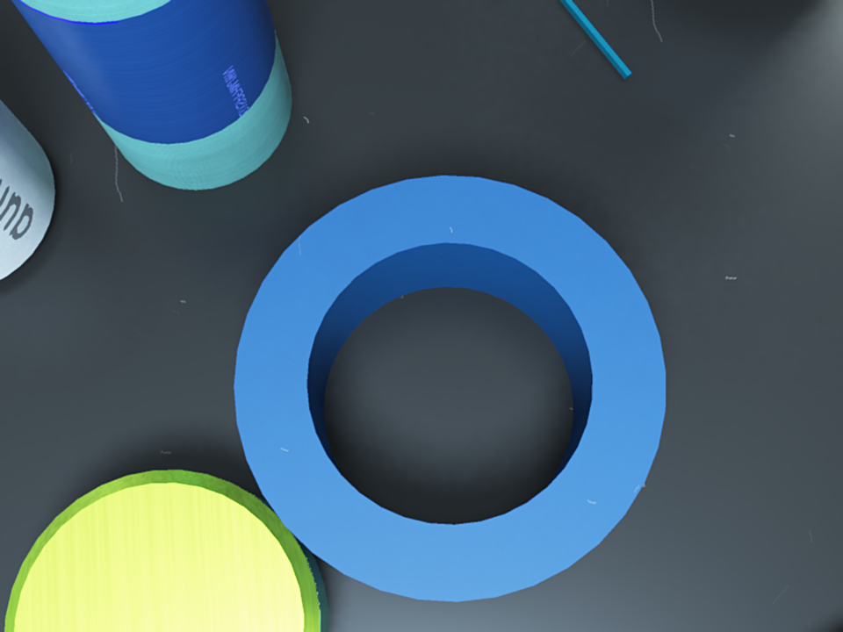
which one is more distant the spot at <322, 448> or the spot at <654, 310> spot at <654, 310>
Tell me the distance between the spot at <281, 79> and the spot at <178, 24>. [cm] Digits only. 8.4
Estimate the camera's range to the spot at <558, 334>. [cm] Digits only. 35.6
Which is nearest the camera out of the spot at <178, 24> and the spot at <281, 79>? spot at <178, 24>
